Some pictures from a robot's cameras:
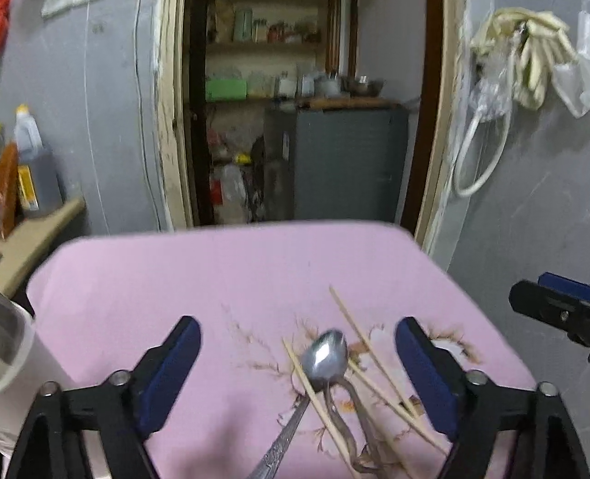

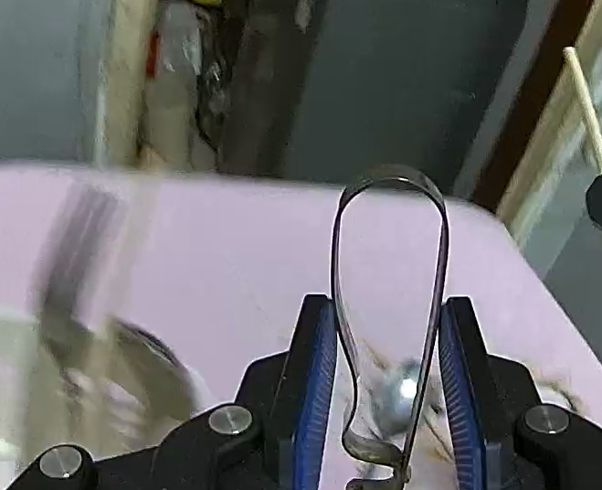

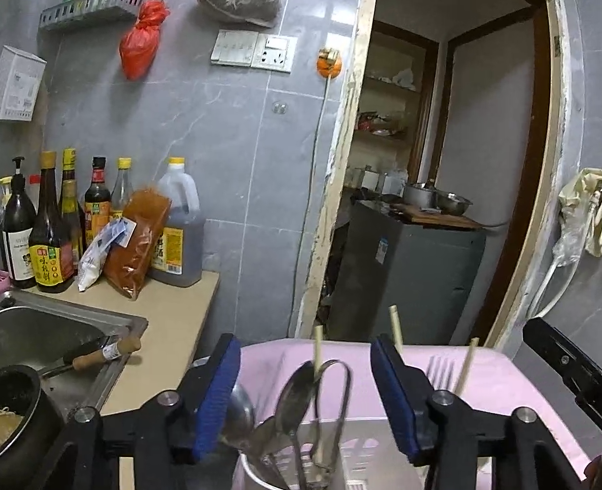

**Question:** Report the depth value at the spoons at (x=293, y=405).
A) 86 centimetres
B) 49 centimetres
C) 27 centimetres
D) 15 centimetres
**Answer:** D) 15 centimetres

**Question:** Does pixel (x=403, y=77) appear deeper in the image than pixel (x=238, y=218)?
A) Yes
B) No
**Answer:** A) Yes

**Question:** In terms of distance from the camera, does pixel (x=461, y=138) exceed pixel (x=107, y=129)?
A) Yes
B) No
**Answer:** A) Yes

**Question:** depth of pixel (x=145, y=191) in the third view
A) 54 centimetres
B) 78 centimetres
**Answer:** A) 54 centimetres

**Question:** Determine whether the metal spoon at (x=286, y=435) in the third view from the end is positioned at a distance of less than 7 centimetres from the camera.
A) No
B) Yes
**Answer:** A) No

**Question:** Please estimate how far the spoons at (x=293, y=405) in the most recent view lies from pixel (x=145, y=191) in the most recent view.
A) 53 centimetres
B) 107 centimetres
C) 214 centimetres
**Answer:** A) 53 centimetres

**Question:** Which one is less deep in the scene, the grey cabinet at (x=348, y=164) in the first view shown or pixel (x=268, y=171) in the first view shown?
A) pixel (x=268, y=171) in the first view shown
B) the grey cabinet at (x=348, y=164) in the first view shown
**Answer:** B) the grey cabinet at (x=348, y=164) in the first view shown

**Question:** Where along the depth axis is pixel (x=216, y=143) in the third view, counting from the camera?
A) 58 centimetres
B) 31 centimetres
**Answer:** A) 58 centimetres

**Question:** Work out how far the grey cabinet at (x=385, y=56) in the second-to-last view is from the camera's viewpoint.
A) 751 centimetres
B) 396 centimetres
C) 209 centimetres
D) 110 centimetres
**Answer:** D) 110 centimetres

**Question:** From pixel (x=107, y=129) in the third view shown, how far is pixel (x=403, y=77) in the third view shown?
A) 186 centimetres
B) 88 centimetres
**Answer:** A) 186 centimetres

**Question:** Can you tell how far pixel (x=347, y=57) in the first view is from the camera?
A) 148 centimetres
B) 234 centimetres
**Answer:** A) 148 centimetres

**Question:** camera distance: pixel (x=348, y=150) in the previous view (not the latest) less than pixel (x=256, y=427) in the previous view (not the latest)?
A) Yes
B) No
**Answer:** B) No

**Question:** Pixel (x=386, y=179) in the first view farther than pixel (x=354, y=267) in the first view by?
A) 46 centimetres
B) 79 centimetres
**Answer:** B) 79 centimetres

